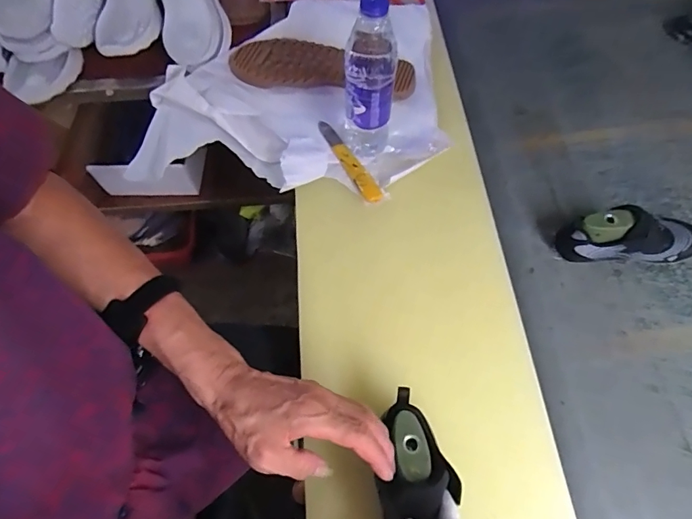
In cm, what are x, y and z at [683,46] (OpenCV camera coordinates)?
(64.2, -40.6, 85.7)

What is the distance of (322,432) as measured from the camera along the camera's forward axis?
0.367 m

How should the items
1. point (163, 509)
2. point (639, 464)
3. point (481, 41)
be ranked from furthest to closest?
point (481, 41) > point (639, 464) > point (163, 509)

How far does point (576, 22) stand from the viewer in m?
0.825

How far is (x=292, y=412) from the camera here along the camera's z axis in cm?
36.2

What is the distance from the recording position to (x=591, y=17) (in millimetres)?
821

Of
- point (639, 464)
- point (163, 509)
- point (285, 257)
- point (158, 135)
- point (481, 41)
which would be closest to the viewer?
point (163, 509)

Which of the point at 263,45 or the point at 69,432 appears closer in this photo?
the point at 69,432

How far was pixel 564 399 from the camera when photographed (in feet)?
1.807

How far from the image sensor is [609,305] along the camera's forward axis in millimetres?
612

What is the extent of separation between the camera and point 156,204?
1.013 meters

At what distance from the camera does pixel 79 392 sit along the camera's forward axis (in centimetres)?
31.8

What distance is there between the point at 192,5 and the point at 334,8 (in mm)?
227

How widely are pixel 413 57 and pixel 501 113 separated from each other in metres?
0.171

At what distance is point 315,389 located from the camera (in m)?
0.391

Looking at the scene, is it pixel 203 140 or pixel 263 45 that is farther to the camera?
pixel 263 45

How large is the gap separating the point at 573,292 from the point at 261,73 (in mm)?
552

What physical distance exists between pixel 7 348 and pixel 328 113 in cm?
52.0

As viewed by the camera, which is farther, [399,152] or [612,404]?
[399,152]

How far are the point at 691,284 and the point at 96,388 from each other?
730mm

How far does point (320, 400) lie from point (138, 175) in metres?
0.482

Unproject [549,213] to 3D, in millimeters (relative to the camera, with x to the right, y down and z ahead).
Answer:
(305, -69, 673)

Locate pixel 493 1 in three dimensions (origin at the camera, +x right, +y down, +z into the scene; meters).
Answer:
(0.310, -0.540, 0.944)
